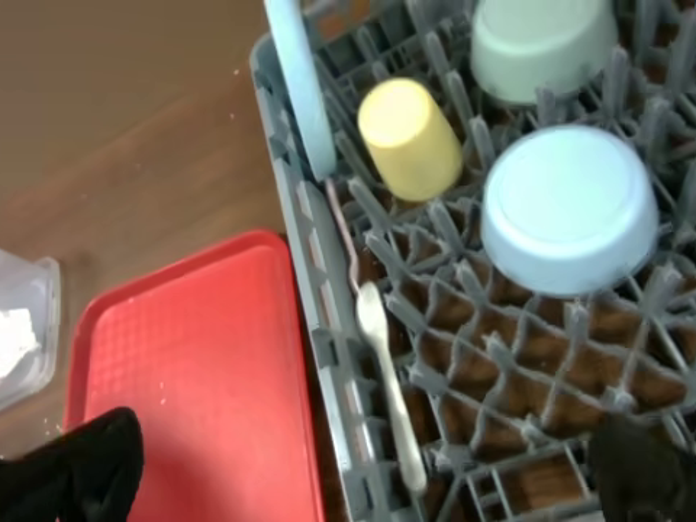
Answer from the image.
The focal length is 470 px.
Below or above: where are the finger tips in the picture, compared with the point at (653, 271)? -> Below.
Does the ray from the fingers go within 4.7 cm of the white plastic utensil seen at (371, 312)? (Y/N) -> N.
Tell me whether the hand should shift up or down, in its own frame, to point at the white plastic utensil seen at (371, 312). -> Down.
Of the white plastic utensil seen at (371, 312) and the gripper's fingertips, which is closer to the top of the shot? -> The white plastic utensil seen at (371, 312).
